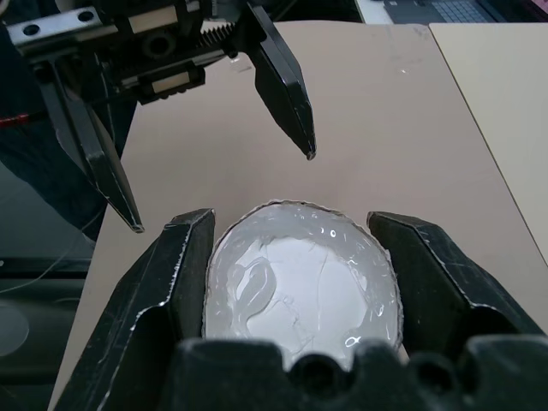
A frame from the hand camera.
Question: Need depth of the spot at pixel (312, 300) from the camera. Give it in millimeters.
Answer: Approximately 88 millimeters.

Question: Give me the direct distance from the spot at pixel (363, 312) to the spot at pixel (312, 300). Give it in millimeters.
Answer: Approximately 13 millimeters.

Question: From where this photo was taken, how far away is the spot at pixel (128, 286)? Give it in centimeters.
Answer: Approximately 6.5 centimeters.

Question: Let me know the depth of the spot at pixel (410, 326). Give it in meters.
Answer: Approximately 0.081 meters.

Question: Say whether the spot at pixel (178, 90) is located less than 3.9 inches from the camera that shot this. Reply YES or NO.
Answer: NO.

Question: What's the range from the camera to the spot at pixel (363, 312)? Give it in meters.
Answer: Approximately 0.083 meters.

